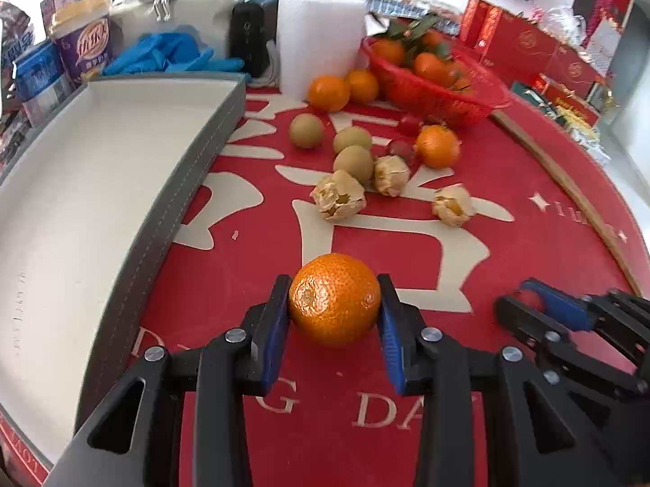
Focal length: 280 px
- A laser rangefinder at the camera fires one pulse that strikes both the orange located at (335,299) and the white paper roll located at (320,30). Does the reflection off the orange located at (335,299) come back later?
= no
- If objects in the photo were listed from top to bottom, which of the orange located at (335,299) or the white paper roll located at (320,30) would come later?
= the orange
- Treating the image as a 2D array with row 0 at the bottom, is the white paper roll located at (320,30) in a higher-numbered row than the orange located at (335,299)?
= yes
